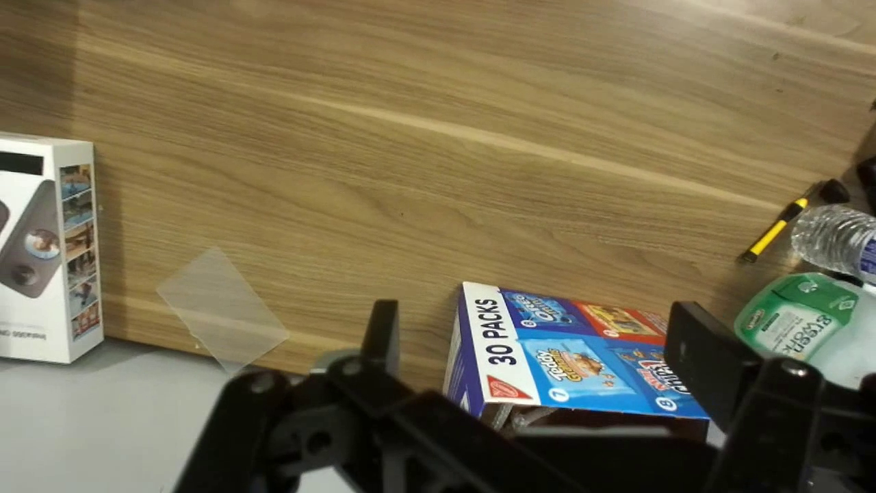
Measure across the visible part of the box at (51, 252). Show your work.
Actual size ≈ 23.4 cm
Edge pixels: (51, 138), (51, 361)
Apparent size = 361 - 138 = 223 px
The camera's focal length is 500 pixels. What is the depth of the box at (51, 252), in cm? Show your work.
Distance from the camera = focal length · actual size / apparent size = 500 · 23.4 / 223 = 52.5 cm
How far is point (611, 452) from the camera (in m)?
0.091
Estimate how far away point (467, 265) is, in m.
0.567
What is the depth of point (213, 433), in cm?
9.2
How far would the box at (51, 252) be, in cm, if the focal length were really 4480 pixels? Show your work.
Distance from the camera = focal length · actual size / apparent size = 4480 · 23.4 / 223 = 470.1 cm
